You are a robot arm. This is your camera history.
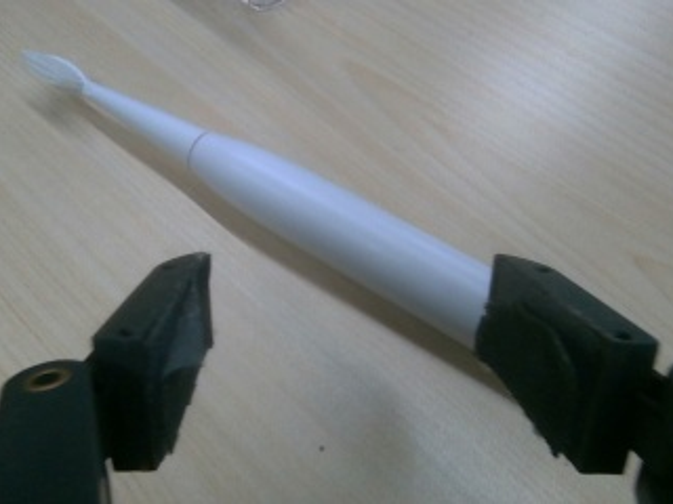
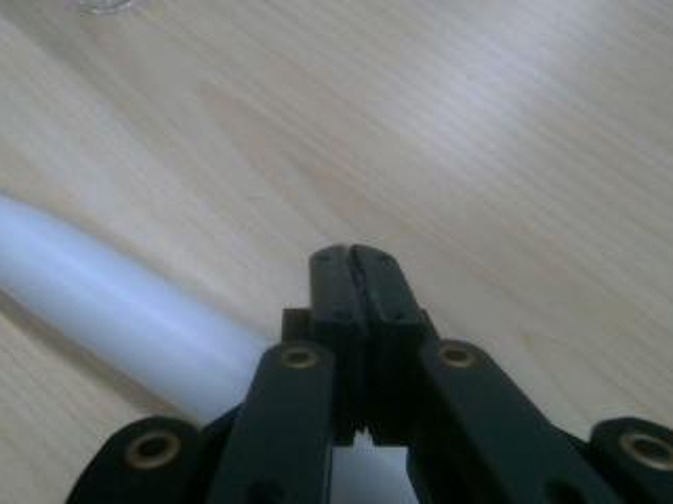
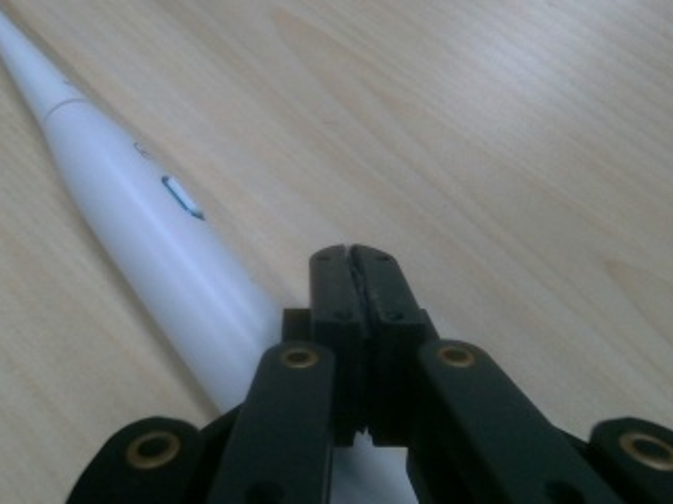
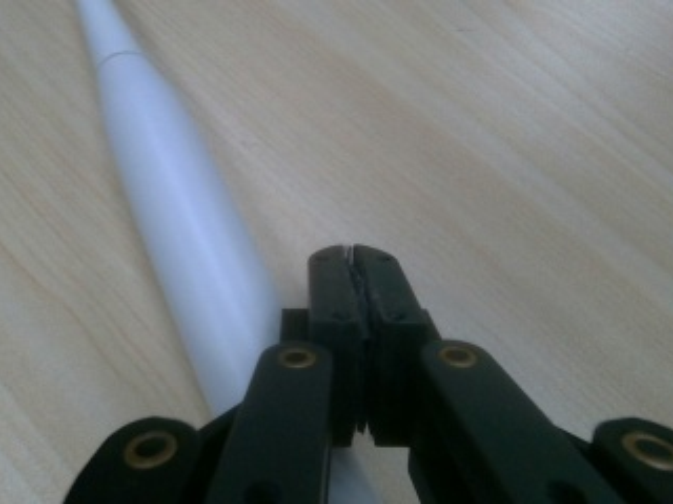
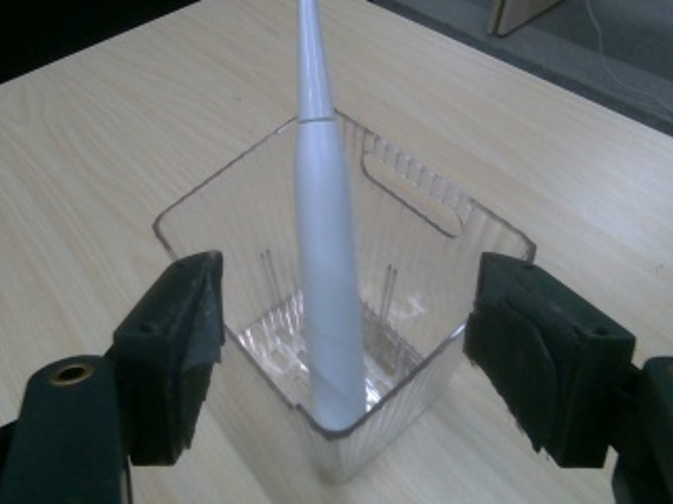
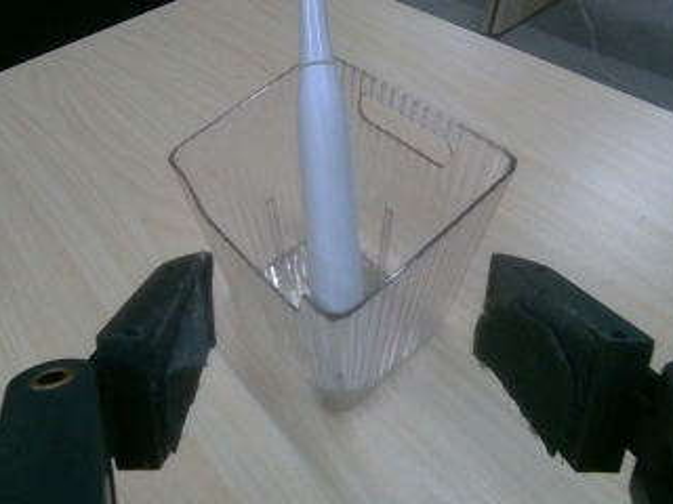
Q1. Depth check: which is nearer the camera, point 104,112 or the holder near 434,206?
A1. the holder near 434,206

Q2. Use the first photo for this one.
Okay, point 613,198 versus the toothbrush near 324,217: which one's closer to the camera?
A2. the toothbrush near 324,217

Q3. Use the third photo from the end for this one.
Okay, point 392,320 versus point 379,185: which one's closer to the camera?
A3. point 392,320

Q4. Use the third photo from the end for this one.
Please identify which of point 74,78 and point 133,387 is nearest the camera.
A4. point 133,387

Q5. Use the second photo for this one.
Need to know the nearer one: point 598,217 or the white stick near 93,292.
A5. the white stick near 93,292

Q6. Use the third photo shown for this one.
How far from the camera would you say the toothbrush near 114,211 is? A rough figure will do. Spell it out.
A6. ninety-eight millimetres

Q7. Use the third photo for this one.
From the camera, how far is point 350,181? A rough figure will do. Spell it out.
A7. one hundred fifty-one millimetres

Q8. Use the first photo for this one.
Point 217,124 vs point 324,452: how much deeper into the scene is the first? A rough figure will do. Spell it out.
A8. fifty-two millimetres

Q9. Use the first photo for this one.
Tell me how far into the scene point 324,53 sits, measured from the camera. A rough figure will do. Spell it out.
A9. two hundred eighteen millimetres

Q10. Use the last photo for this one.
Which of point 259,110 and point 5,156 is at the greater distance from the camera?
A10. point 5,156

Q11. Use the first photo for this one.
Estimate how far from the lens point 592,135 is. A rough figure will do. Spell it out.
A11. two hundred eighteen millimetres

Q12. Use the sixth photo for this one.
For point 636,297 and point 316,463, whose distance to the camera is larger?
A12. point 636,297

